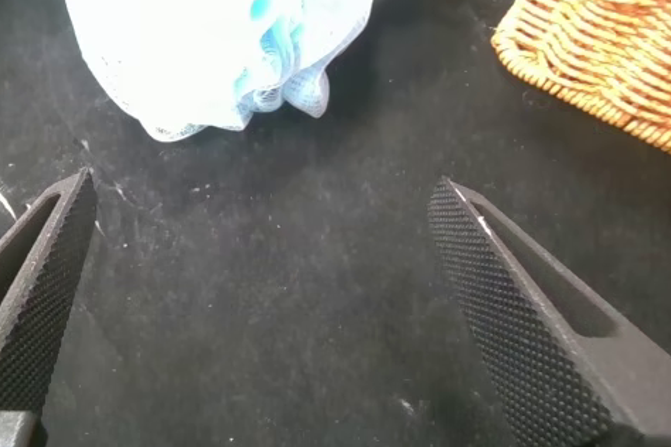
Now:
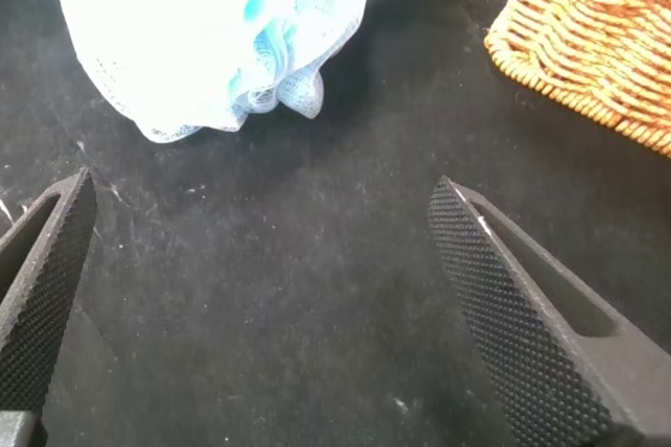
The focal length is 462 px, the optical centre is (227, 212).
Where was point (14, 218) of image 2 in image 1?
[17, 217]
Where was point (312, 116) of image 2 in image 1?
[317, 115]
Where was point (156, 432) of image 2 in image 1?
[160, 431]
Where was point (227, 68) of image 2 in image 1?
[232, 67]
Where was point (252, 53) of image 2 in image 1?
[258, 51]
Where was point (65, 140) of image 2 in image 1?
[70, 139]
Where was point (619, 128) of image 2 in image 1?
[628, 128]
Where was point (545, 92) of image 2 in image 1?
[553, 92]
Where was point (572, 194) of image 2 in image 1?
[580, 194]
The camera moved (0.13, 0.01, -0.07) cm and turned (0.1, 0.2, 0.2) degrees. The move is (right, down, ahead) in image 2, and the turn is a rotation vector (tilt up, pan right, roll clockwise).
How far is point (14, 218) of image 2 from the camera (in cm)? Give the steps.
Match in image 1: (17, 217)
Lens distortion: small
With the camera's turn undone = (17, 217) rotated by (-0.1, -0.2, -0.2) degrees = (15, 219)
Parallax in x = 15 − 14 = 1 px, too small to triangulate
Estimated depth ≈ 25.6 cm
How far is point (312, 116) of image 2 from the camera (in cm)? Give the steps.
Match in image 1: (317, 115)
Lens distortion: small
With the camera's turn undone = (317, 115) rotated by (-0.1, -0.2, -0.2) degrees = (315, 116)
Parallax in x = 315 − 312 = 3 px, too small to triangulate
Estimated depth ≈ 22.5 cm
